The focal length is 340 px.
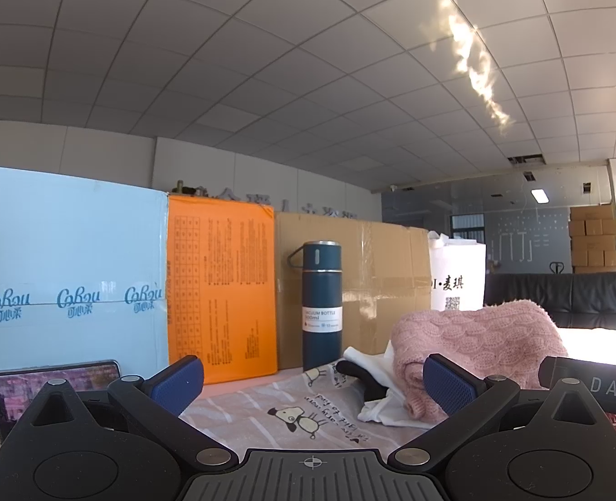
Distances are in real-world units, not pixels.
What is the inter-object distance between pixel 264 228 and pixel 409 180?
5681mm

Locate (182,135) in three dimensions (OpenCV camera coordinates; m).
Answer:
(-1.560, -1.459, 3.869)

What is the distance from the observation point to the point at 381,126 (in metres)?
3.720

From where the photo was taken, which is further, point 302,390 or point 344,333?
point 344,333

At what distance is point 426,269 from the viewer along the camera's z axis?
0.766m

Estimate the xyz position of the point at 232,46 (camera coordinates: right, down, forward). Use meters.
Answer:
(-0.587, -1.586, 2.238)

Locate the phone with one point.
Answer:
(22, 391)

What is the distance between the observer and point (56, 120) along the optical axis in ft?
9.420

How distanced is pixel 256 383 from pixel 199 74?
9.430 feet

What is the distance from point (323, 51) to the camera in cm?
235.0

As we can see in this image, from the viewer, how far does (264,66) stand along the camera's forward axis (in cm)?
255.8

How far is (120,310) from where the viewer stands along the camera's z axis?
34.2 cm

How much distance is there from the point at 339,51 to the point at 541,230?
463.8 cm

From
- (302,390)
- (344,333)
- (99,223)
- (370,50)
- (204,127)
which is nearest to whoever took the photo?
(99,223)

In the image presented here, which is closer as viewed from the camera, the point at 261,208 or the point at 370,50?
the point at 261,208

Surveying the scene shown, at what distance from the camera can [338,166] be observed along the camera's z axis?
521.8 cm

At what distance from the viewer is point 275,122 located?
368.9 centimetres

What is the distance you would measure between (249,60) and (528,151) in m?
3.767
